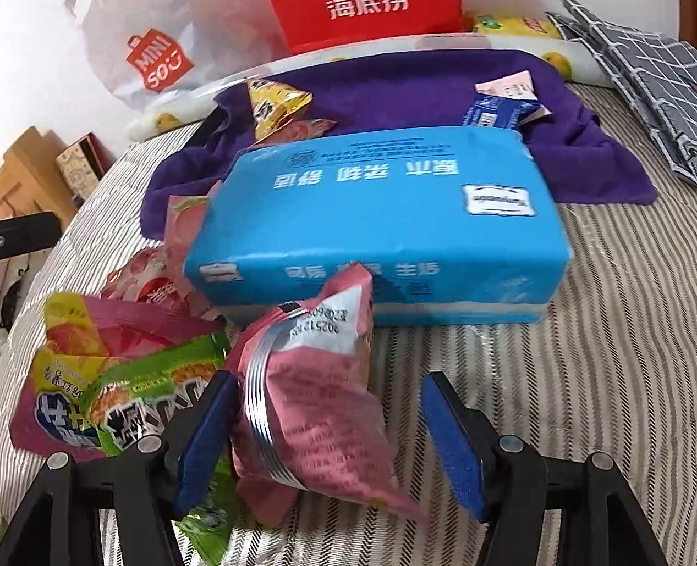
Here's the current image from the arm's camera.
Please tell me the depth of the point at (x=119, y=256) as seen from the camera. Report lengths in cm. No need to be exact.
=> 25 cm
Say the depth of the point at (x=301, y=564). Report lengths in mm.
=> 99 mm
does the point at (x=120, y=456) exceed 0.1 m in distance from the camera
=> nope
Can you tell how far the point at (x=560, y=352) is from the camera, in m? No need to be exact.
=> 0.13 m
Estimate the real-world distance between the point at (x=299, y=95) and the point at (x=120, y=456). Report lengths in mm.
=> 267 mm
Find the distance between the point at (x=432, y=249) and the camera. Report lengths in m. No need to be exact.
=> 0.11 m
